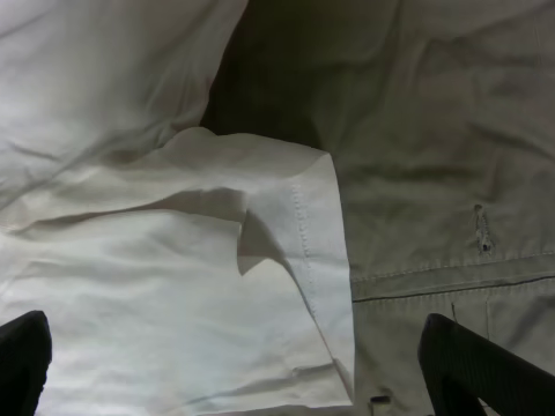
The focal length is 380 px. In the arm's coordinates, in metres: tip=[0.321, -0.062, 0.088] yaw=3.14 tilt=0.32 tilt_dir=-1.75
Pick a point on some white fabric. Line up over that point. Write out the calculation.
White fabric: pixel (169, 246)
Where the gripper would land: (223, 258)
Error right in the image ≈ -0.027 m
Error up in the image ≈ 0.005 m
Image right, in the arm's axes = (cos(yaw), sin(yaw)) = (cos(3.14), sin(3.14)) = (-1.000, 0.002)
Image up, in the arm's axes = (-sin(yaw), cos(yaw)) = (-0.002, -1.000)
Move = error right * image right + error up * image up = -0.027 * (-1.000, 0.002) + 0.005 * (-0.002, -1.000) = (0.027, -0.005) m
Target = tip + move = (0.321, -0.062) + (0.027, -0.005) = (0.348, -0.067) m
Distance to move = sqrt(0.027^2 + (-0.005)^2) = 0.027 m
Lined up before the move (within 0.02 m)? 0.027 >= 0.02, so no
